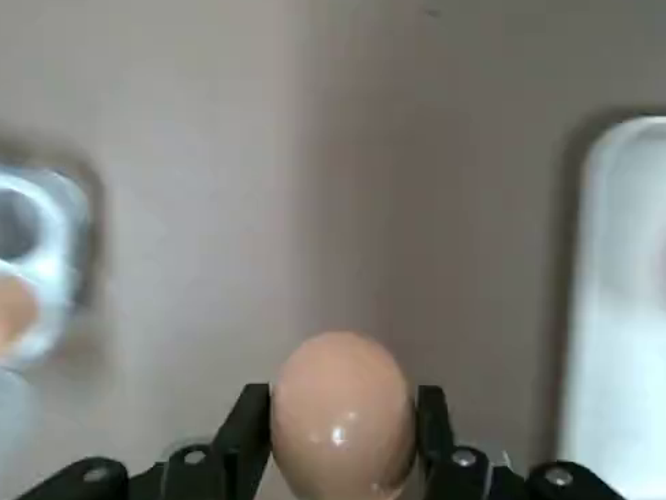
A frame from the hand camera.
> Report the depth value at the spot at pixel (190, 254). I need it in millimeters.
309mm
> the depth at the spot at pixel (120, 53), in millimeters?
280mm
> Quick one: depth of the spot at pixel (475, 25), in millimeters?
272mm
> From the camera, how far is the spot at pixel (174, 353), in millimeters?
326mm
